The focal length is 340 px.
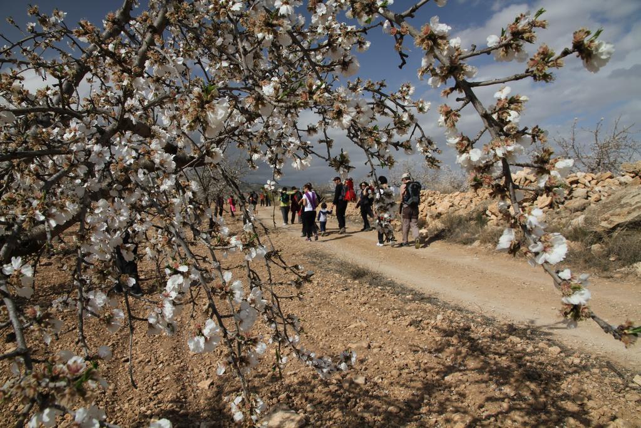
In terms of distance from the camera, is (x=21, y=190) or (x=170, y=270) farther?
(x=21, y=190)

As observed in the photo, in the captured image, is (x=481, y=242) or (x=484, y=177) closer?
(x=484, y=177)

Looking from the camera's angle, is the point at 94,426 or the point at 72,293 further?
the point at 72,293

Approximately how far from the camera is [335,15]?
310 cm

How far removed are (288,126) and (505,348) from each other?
351 centimetres

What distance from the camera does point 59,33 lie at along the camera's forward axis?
352 cm

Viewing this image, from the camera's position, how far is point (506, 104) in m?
1.28

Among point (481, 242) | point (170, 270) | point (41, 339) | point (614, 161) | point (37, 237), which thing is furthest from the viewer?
point (614, 161)

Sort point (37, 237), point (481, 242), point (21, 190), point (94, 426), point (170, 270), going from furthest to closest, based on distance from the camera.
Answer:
point (481, 242) → point (21, 190) → point (37, 237) → point (170, 270) → point (94, 426)

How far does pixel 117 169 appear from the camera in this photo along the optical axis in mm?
2309

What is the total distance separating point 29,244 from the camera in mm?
2352

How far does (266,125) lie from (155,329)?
224cm

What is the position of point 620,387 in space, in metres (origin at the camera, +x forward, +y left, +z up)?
(3.11, -2.76, -1.59)

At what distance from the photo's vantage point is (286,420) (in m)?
2.96

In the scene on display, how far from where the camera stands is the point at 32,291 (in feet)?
6.45

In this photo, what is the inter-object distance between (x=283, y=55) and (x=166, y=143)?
1.51 meters

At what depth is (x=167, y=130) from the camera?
3.34 metres

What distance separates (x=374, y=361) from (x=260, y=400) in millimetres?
2366

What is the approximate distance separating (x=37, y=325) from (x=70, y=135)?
76.5 inches

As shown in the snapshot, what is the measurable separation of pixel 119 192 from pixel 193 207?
706 mm

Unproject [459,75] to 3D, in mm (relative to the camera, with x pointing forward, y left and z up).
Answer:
(1254, -514, 513)

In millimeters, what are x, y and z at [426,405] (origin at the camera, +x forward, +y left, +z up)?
(3102, -974, -1752)

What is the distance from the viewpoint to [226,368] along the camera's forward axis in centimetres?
200
